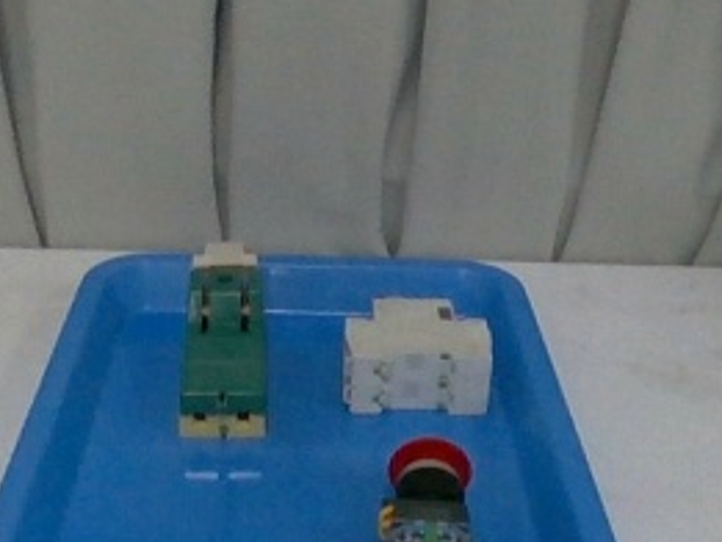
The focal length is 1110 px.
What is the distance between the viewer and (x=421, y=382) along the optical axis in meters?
0.588

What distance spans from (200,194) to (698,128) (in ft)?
1.052

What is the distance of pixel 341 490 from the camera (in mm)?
532

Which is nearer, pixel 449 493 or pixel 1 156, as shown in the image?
pixel 449 493

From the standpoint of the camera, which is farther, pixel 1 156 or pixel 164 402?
pixel 1 156

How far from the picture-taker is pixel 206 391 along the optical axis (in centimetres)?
55.2

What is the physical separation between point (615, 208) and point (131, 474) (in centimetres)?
38.4

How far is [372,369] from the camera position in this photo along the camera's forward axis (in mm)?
584

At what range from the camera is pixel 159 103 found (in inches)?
27.02

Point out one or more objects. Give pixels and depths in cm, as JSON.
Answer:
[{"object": "button", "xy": [430, 532], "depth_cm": 46.0}]

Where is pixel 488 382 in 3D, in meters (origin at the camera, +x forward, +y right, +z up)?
(0.587, 0.066, -0.060)

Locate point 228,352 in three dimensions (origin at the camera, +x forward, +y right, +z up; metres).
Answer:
(0.582, -0.071, -0.044)

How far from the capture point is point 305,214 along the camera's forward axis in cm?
73.0

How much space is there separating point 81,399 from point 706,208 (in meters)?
0.439

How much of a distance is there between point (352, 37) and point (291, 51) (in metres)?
0.037

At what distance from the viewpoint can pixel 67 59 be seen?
667 mm

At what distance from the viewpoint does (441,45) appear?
671 millimetres
